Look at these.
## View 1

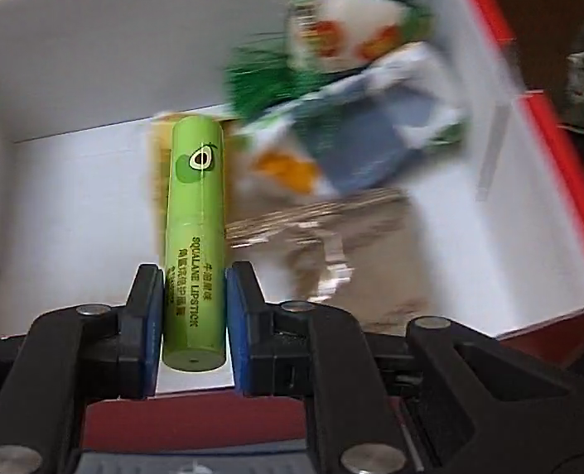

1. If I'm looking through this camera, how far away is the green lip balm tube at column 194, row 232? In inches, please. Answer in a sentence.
The green lip balm tube at column 194, row 232 is at a depth of 5.3 inches.
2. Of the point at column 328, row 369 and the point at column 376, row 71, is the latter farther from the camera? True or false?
true
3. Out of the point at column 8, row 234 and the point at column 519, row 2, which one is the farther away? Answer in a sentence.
Out of the point at column 8, row 234 and the point at column 519, row 2, the one further from the camera is the point at column 519, row 2.
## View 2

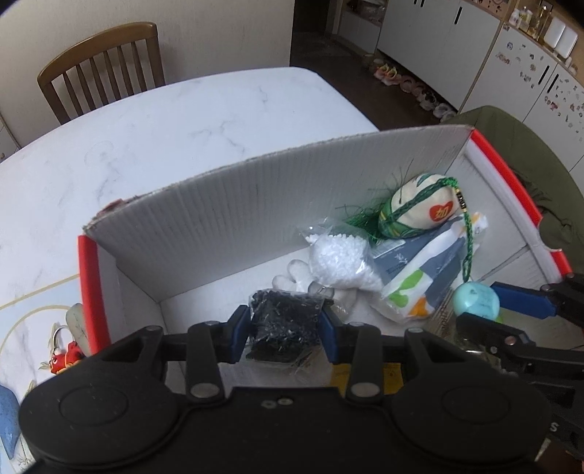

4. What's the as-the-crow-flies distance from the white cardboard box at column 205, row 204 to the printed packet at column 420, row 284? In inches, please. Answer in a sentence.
Measured in 3D, the distance from the white cardboard box at column 205, row 204 to the printed packet at column 420, row 284 is 5.3 inches.
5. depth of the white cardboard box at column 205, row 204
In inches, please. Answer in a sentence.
The scene depth at the white cardboard box at column 205, row 204 is 5.2 inches.
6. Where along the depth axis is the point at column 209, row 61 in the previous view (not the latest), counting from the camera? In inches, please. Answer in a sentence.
From where the picture was taken, the point at column 209, row 61 in the previous view (not the latest) is about 12.7 inches away.
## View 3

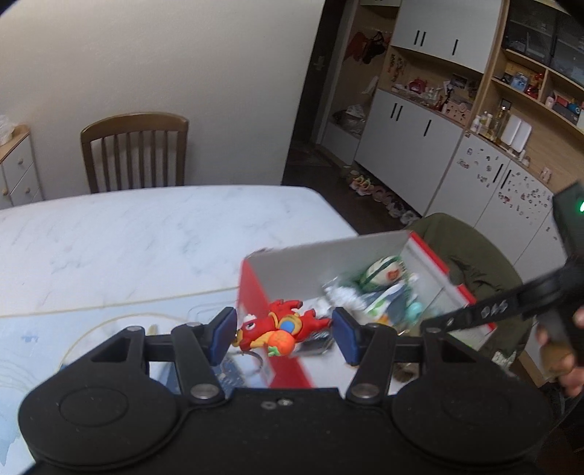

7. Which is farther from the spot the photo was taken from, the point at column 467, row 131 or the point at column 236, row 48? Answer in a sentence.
Checking the point at column 467, row 131 against the point at column 236, row 48, the farther from the camera turns out to be the point at column 467, row 131.
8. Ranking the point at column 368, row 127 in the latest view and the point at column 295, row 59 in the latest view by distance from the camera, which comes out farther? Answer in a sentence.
From the camera's viewpoint, the farther of the point at column 368, row 127 in the latest view and the point at column 295, row 59 in the latest view is the point at column 368, row 127 in the latest view.
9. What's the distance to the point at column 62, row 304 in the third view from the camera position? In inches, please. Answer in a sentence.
Looking through the camera, the point at column 62, row 304 in the third view is about 11.0 inches away.
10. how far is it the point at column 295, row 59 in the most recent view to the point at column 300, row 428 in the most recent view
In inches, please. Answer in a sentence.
The segment joining the point at column 295, row 59 in the most recent view and the point at column 300, row 428 in the most recent view has a length of 51.4 inches.
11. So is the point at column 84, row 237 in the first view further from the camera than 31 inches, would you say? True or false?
false
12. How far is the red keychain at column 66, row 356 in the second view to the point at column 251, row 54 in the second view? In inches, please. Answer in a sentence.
Taking depth into account, the red keychain at column 66, row 356 in the second view and the point at column 251, row 54 in the second view are 45.7 inches apart.
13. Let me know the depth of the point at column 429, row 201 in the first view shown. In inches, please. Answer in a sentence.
The point at column 429, row 201 in the first view shown lies at roughly 12.2 inches from the camera.
